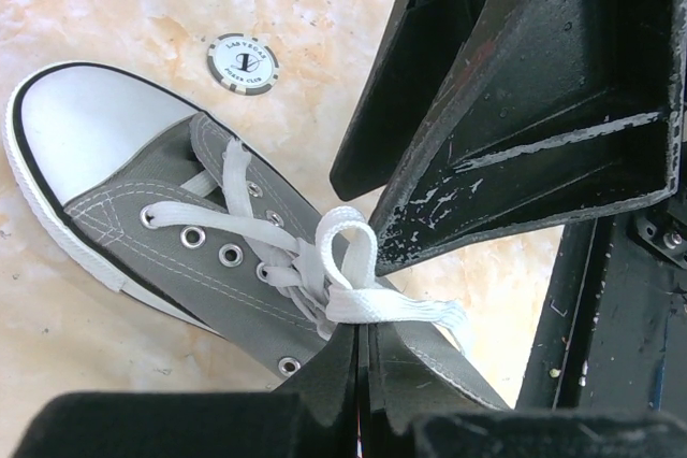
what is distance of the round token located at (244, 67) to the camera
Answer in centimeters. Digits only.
26.2
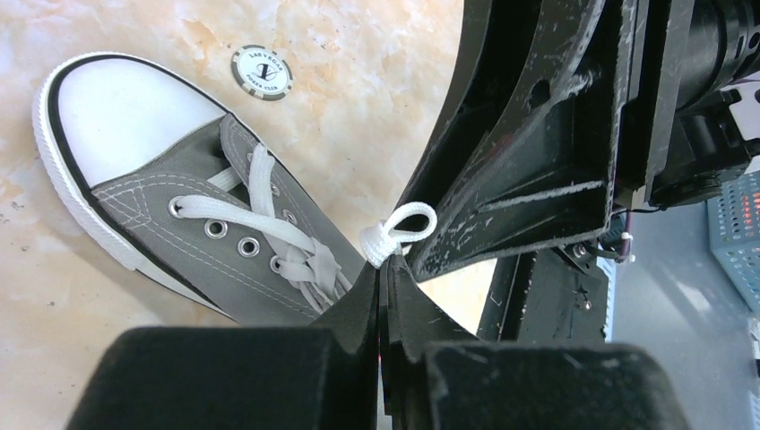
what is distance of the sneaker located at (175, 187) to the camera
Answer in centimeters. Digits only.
15.9
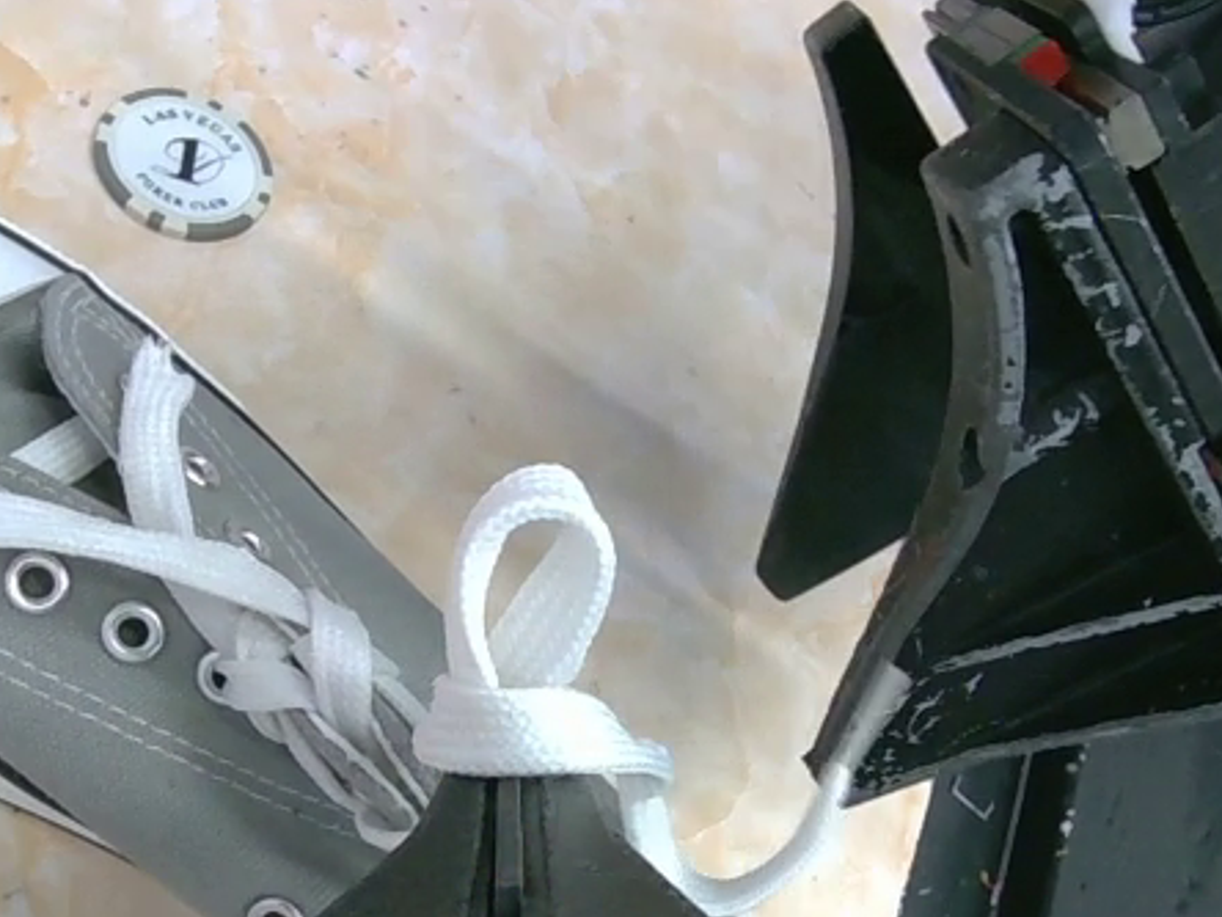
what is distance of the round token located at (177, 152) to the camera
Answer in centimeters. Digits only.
26.9
